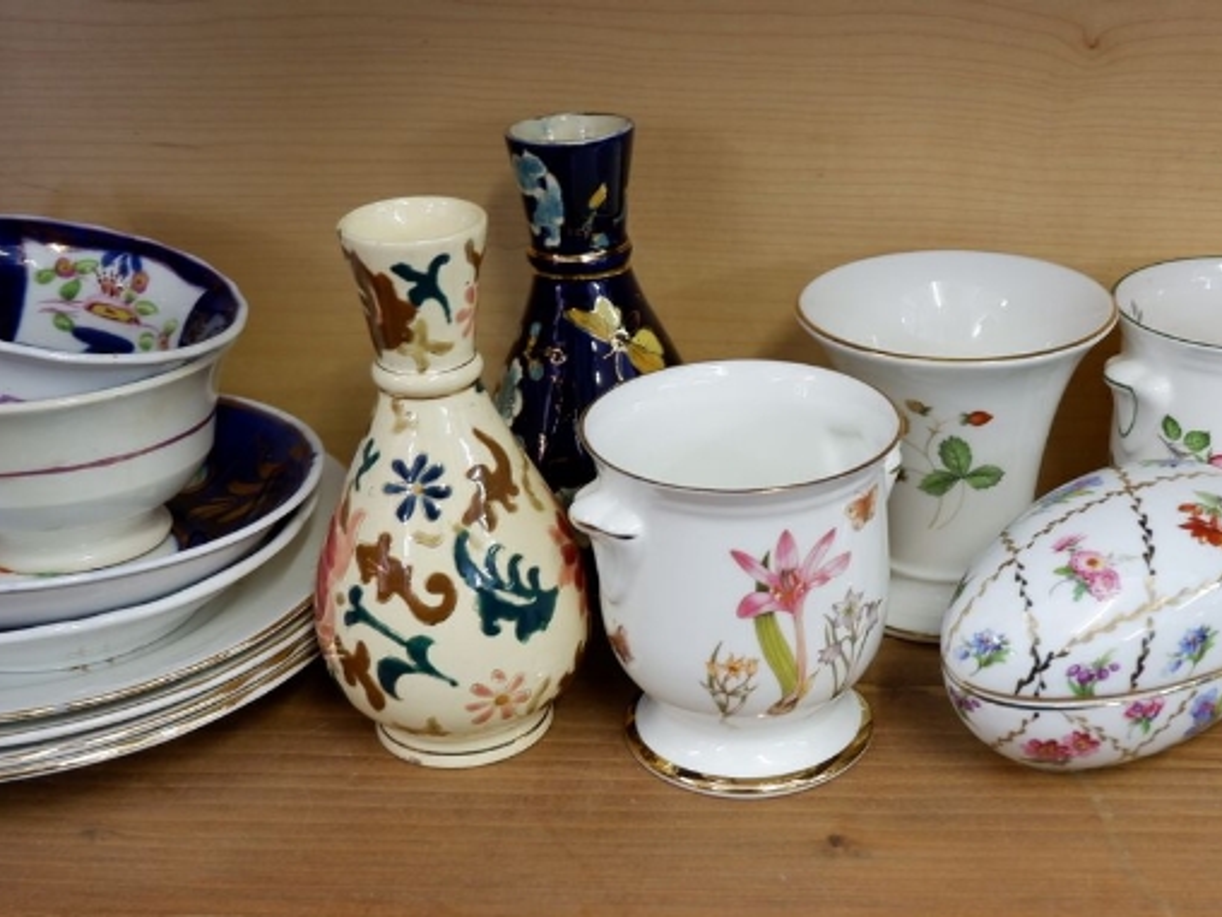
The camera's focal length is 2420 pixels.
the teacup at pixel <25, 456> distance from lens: 60.0 centimetres.
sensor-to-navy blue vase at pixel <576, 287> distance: 64.4 centimetres.
